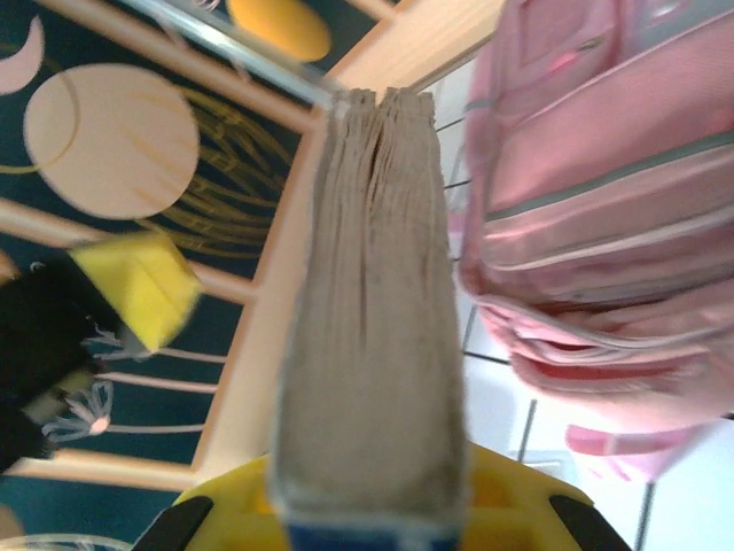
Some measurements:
Query: Is point [587, 483] nearer than 200 mm to the camera or not? (Y/N)
Result: N
Query: Estimate how far point [587, 483] lies from point [71, 208] in the physical scene. (Unit: millimetres)
Result: 789 mm
Query: Depth of point [420, 253] from the viewer in millimetres?
Result: 70 mm
Query: Would point [216, 395] be more than 600 mm from the camera in this shot? (Y/N)
Result: Y
Query: What's the depth of point [237, 341] in this frame in millimetres?
Result: 838 mm
Query: Need the closer of point [71, 208] and point [582, 356] to the camera.
Result: point [582, 356]
Query: How far into the scene is point [569, 223], counting from the camera in millimetres?
Result: 306 mm
